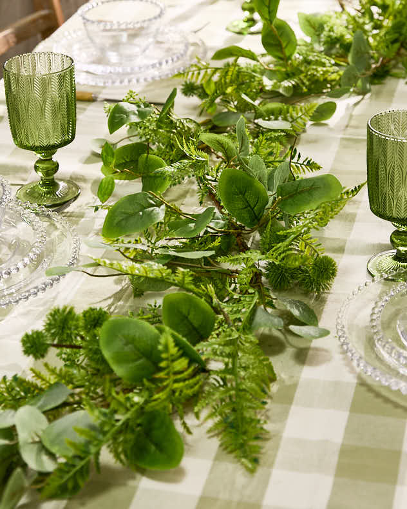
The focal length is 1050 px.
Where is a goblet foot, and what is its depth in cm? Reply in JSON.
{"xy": [49, 192], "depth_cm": 131.1}
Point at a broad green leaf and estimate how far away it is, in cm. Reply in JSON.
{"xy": [130, 348], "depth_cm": 95.2}
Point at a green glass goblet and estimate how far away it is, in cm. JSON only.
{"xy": [42, 120], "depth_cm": 127.1}
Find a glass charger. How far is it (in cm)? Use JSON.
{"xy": [129, 72], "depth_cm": 158.7}
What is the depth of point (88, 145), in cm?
143.1
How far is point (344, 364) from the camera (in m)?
1.034
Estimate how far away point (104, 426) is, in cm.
91.5
